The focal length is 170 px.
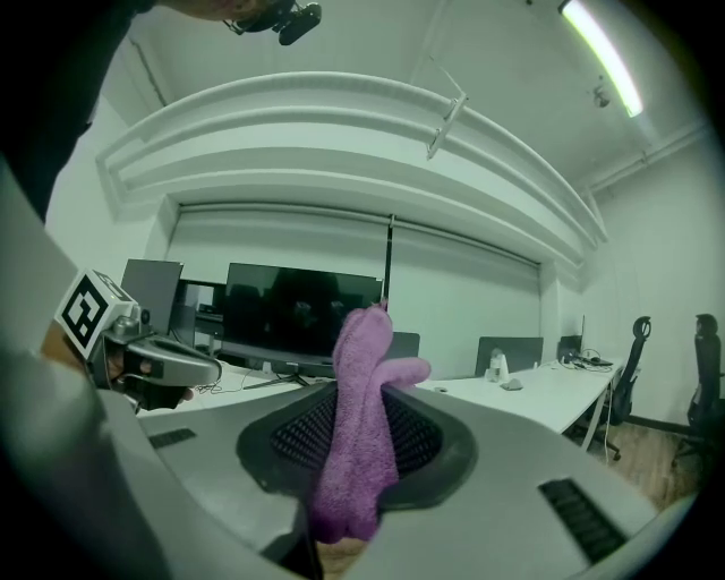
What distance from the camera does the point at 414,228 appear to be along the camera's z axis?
1.17 meters

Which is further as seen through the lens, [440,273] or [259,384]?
[440,273]

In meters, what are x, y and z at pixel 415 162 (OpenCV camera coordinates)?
(0.331, -0.843, 0.906)

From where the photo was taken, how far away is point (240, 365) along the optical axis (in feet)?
2.20

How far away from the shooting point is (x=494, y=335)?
1.21 meters

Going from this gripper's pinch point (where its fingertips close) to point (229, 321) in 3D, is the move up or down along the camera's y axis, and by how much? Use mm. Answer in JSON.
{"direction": "down", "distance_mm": 47}

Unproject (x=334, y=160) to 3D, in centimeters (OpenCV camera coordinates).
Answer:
(-17.3, -82.6, 88.5)

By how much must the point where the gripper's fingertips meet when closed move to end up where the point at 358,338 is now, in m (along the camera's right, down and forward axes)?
(0.004, -0.024, 0.006)

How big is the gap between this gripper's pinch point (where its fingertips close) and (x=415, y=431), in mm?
53

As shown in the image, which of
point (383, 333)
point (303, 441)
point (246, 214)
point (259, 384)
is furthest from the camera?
point (246, 214)

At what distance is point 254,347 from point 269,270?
0.30m

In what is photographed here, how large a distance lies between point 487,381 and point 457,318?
0.49 meters

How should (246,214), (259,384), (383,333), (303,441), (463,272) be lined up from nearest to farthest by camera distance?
(303,441) < (383,333) < (259,384) < (246,214) < (463,272)

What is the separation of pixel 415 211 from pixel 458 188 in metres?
0.38

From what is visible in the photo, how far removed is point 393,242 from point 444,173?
59.3cm

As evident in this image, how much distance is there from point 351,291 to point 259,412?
1.896 feet

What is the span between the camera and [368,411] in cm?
8.7

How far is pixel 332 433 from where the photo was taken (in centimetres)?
9.1

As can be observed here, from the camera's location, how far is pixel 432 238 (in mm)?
1211

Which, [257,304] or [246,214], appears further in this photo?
[246,214]

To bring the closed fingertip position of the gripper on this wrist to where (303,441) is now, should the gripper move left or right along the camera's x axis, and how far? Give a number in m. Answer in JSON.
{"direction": "left", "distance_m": 0.021}

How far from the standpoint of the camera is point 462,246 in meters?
1.25

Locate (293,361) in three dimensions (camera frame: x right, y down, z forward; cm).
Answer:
(-25.4, 24.6, 58.5)

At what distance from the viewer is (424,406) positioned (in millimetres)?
68

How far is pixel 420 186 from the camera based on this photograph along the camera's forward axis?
1035 mm

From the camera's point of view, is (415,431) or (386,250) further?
(386,250)

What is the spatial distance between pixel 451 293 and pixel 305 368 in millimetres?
1079
